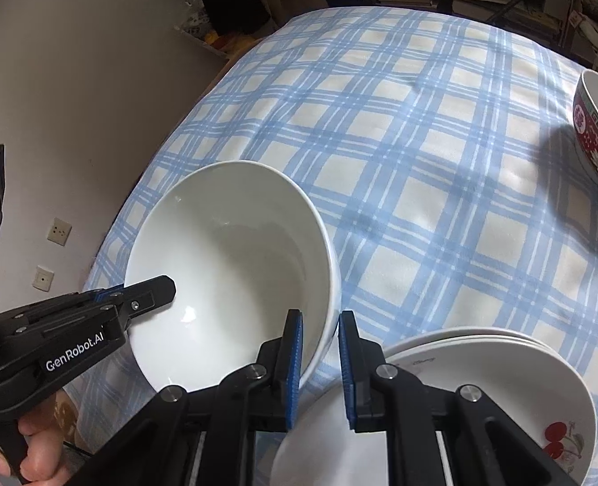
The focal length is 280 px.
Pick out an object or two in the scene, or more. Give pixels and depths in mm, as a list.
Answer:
- blue checked tablecloth (410,152): 174 mm
- large plain white bowl (231,274): 181 mm

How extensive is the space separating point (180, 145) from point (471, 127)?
307 mm

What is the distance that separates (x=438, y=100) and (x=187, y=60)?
1.063m

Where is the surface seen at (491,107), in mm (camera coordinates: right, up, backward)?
(155, 113, -165)

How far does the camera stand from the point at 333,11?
324 millimetres

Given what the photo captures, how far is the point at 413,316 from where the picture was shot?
5.75 inches

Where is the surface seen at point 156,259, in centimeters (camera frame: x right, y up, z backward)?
(-9.5, -1.0, -16.6)

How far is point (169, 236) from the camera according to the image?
0.169 metres

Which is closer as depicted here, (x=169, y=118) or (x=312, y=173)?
(x=312, y=173)

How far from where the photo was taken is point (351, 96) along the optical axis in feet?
0.706

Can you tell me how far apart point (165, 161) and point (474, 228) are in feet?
1.079

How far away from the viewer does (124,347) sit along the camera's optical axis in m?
0.213

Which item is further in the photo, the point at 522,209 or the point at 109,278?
the point at 109,278

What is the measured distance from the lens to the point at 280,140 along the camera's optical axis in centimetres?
22.0

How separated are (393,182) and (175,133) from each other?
298 mm

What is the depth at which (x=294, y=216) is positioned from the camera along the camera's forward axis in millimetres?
139

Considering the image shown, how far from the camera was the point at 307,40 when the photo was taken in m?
0.295

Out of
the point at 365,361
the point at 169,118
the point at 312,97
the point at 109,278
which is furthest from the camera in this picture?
the point at 169,118
